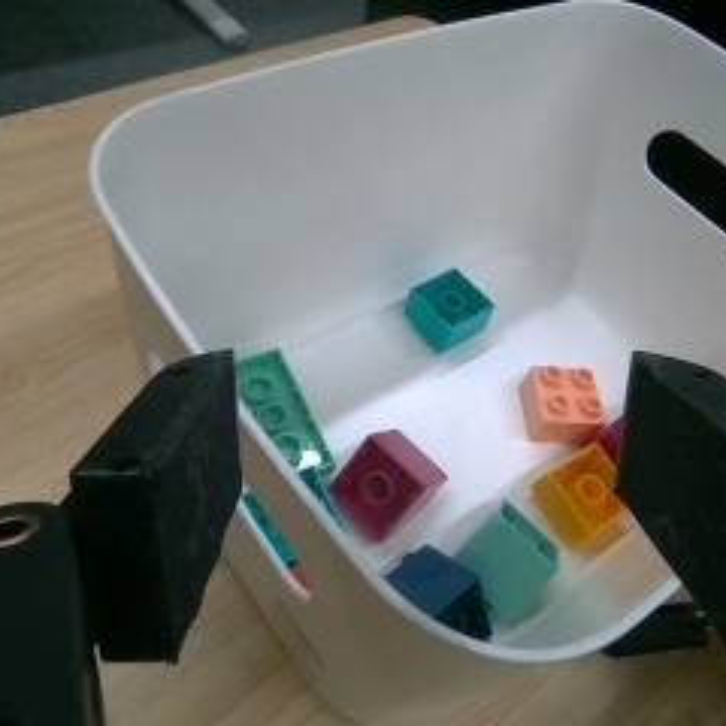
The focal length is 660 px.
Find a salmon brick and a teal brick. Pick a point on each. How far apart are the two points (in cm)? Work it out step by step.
Salmon brick: at (561, 400), depth ≈ 30.4 cm
Teal brick: at (449, 307), depth ≈ 32.5 cm
Offset in the image plane ≈ 6.7 cm
Depth offset = 32.5 − 30.4 = 2.1 cm
Distance = √(offset in the image plane² + depth offset²) = √(6.7² + 2.1²) = 7.0 cm
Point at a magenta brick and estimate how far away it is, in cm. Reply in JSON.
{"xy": [385, 485], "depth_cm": 26.5}
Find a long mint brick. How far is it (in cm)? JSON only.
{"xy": [282, 412], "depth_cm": 27.5}
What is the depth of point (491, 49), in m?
0.262
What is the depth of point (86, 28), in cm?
153.8
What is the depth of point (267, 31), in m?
1.696
